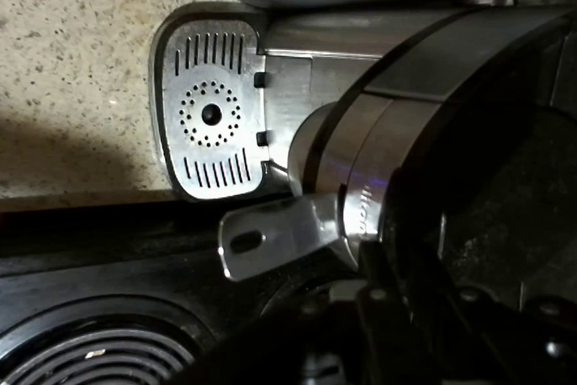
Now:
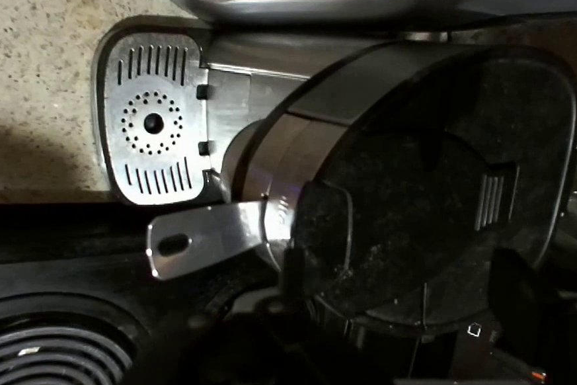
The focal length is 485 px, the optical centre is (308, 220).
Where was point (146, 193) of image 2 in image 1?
[205, 187]
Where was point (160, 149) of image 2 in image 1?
[219, 141]
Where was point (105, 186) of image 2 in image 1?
[161, 185]
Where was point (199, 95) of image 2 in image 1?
[256, 83]
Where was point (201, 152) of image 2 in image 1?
[260, 143]
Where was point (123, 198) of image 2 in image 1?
[182, 192]
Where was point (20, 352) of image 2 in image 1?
[87, 355]
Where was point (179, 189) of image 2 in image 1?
[238, 182]
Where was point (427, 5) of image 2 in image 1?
out of view
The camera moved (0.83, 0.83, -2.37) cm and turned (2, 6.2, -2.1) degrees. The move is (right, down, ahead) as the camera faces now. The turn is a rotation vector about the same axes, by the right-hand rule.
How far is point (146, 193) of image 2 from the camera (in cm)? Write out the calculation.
In image 1: (205, 187)
Lens distortion: small
With the camera's turn undone = (205, 187) rotated by (-2, -6.2, 2.1) degrees = (150, 198)
Disparity in y = 198 − 193 = 5 px, too small to triangulate
Depth ≈ 45.9 cm
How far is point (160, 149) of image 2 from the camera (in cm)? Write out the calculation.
In image 1: (219, 141)
Lens distortion: small
With the camera's turn undone = (219, 141) rotated by (-2, -6.2, 2.1) degrees = (167, 152)
Disparity in x = 167 − 160 = 7 px, too small to triangulate
Depth ≈ 45.7 cm
